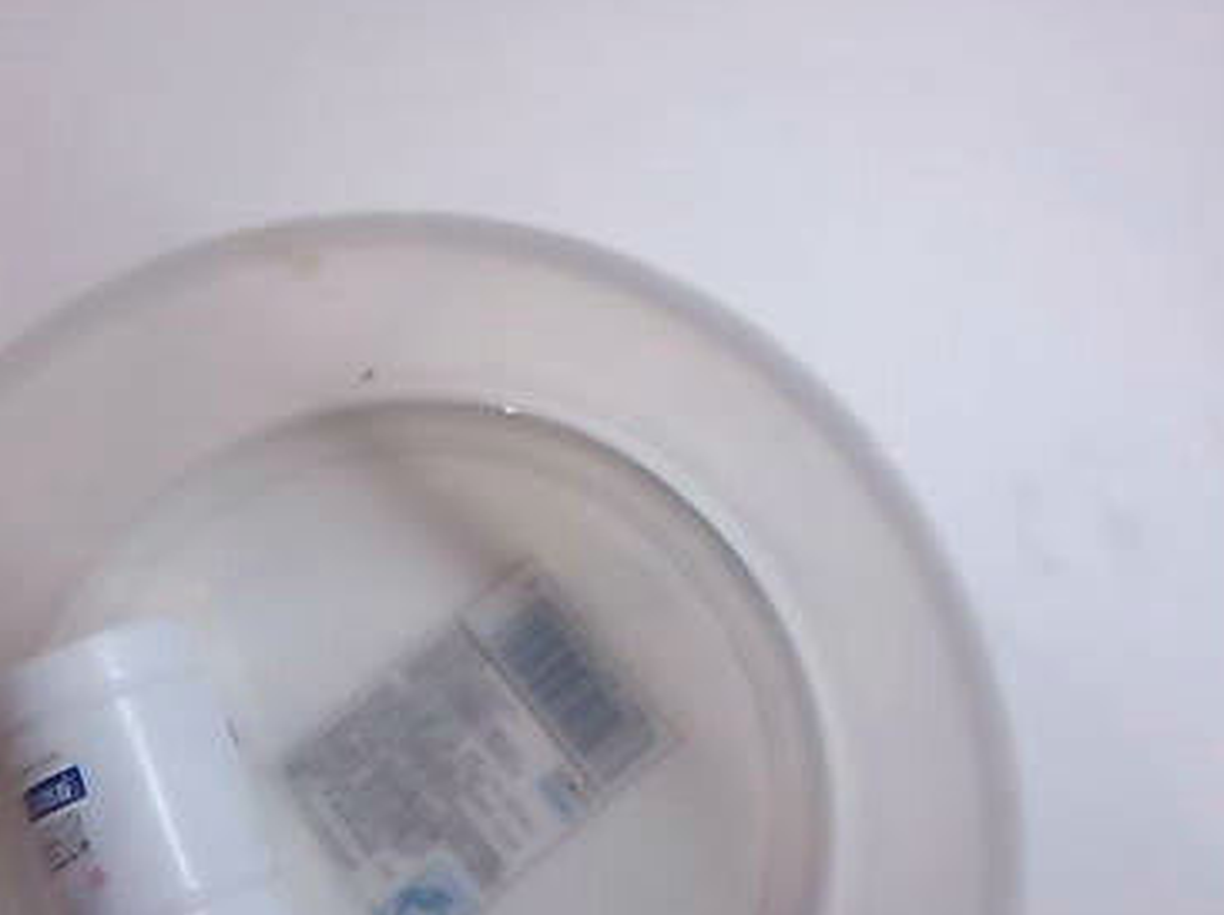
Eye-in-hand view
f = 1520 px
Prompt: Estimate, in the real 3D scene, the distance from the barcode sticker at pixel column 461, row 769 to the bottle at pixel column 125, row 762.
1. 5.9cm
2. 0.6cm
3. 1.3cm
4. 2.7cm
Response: 1. 5.9cm

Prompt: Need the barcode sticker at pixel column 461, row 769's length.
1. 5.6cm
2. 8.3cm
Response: 1. 5.6cm

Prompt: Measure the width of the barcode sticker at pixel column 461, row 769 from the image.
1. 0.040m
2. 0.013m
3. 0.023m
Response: 1. 0.040m

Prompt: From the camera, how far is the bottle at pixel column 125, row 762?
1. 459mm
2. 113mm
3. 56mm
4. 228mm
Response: 4. 228mm

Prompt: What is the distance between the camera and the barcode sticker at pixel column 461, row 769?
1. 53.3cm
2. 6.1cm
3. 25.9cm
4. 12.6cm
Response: 3. 25.9cm

